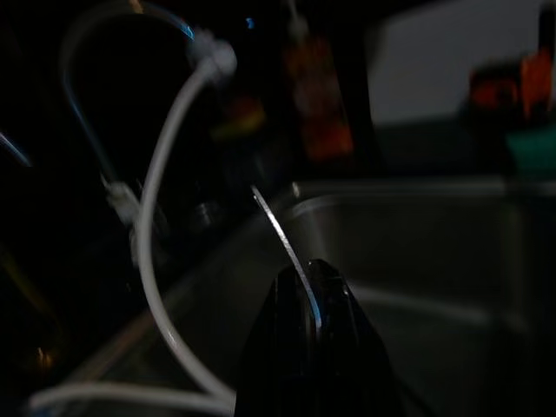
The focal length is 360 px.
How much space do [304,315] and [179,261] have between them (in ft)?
1.334

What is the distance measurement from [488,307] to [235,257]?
0.351 metres

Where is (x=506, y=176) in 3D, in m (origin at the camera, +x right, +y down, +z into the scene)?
(0.261, -0.039, 0.408)

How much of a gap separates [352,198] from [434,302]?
201mm

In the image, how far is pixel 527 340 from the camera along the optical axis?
0.447m

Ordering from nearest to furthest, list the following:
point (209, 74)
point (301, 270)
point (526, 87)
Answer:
point (301, 270)
point (209, 74)
point (526, 87)

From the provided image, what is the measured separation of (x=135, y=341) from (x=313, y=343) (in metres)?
0.355

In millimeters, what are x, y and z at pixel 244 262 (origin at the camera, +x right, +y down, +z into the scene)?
(-53, 72, 478)

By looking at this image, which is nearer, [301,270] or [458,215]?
[301,270]

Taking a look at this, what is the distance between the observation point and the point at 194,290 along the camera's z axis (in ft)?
1.346

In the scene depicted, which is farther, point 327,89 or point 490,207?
point 327,89

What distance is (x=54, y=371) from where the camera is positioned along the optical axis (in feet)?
1.164

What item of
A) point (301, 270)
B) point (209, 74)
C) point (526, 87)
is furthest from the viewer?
point (526, 87)

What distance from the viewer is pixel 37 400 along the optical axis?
31.5 centimetres

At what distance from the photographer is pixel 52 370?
14.04 inches

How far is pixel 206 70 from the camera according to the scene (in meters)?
0.343

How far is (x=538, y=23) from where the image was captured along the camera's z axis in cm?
50.4

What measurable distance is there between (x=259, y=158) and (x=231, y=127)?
72 millimetres

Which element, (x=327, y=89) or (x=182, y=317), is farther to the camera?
(x=327, y=89)

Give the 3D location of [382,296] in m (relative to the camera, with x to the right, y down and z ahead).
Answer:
(0.159, 0.140, 0.564)

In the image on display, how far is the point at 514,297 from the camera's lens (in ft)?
1.464

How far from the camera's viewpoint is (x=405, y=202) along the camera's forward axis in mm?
469

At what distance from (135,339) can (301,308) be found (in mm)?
352
